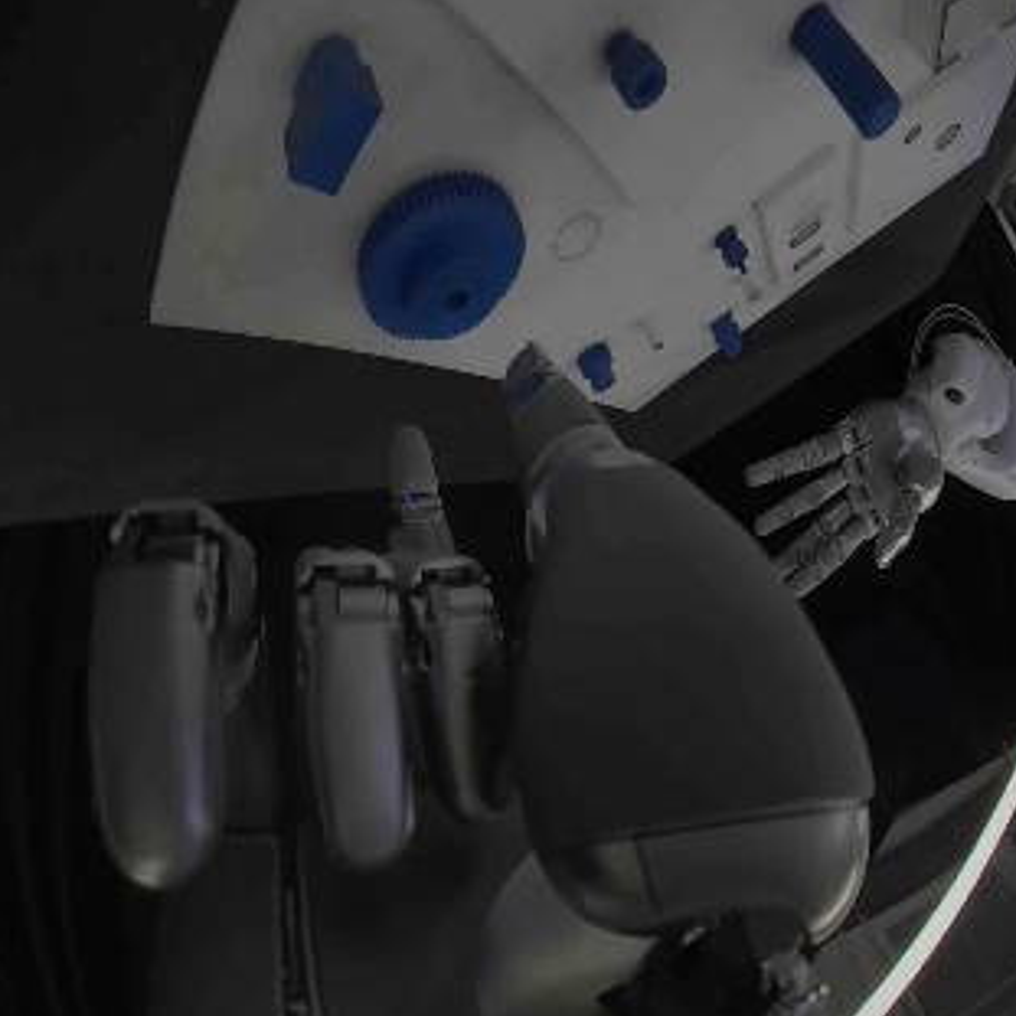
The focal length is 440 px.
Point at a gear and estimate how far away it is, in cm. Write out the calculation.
Position in the image: (439, 246)
Endpoints: (374, 322), (504, 193)
Apparent size = √((504 - 374)² + (322 - 193)²) = 183 px
True size ≈ 5.7 cm
Distance = focal length × true size / apparent size = 440 × 5.7 / 183 = 13.7 cm
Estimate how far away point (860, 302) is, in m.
0.41
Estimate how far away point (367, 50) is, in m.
0.08
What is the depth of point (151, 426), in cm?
16.5
